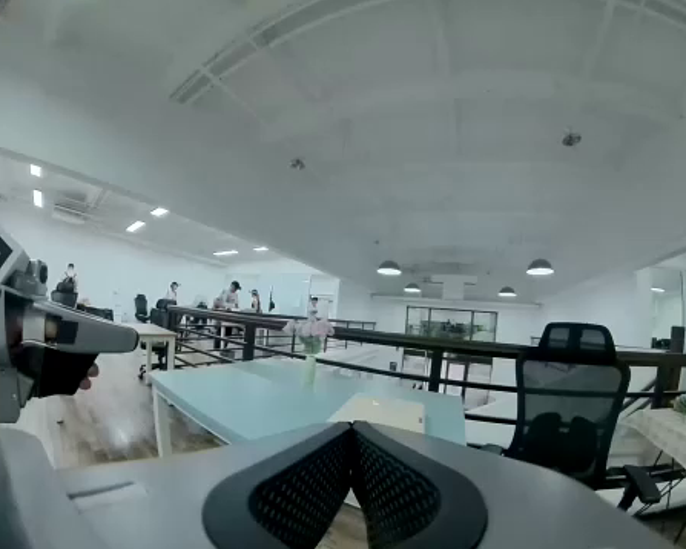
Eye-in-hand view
the spot at pixel x=533, y=247 distance from lens: 4.08m
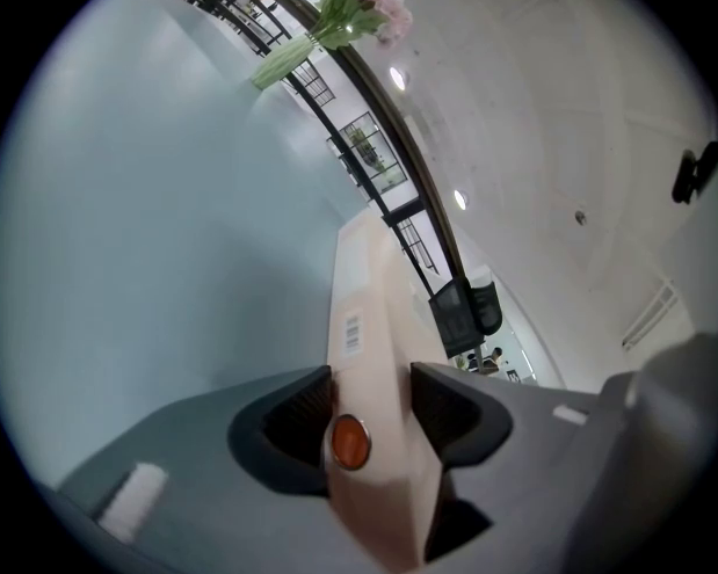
the spot at pixel x=414, y=234 distance from lens: 5.41m
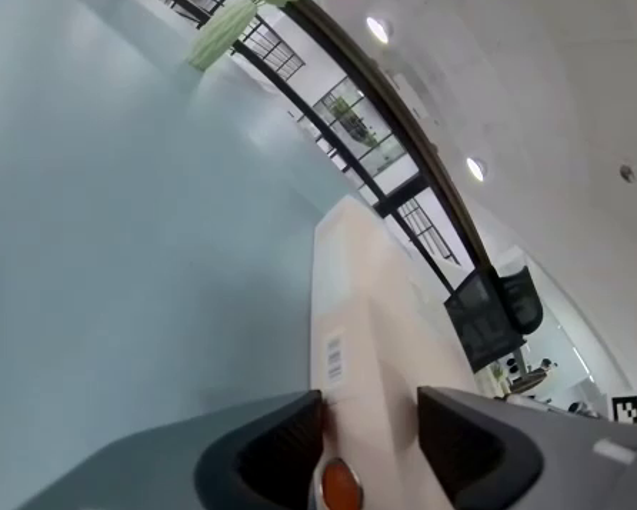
the spot at pixel x=517, y=359 distance from lens: 1.17m
